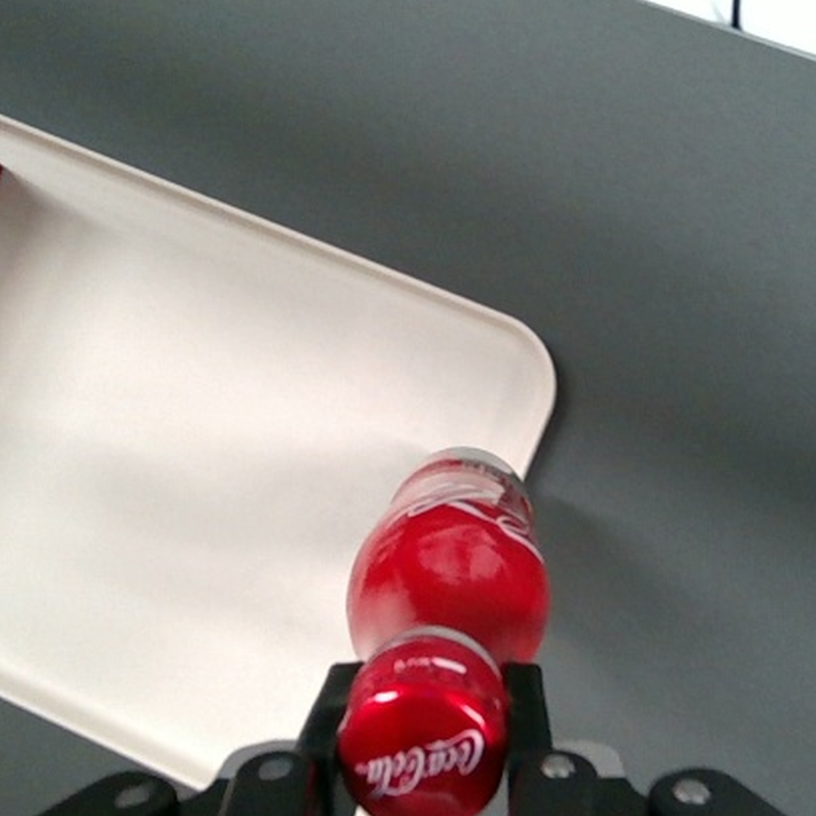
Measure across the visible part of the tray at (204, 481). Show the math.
Physical size ≈ 26.7 cm
Edges: (35, 712), (234, 209)
Apparent size = √((234 - 35)² + (712 - 209)²) = 541 px
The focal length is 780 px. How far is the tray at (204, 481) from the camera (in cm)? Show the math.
Distance from the camera = focal length · physical size / apparent size = 780 · 26.7 / 541 = 38.5 cm
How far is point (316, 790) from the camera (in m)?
0.11
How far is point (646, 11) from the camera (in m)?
0.36
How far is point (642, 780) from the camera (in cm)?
35.8
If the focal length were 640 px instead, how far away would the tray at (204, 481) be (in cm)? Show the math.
Distance from the camera = focal length · physical size / apparent size = 640 · 26.7 / 541 = 31.6 cm
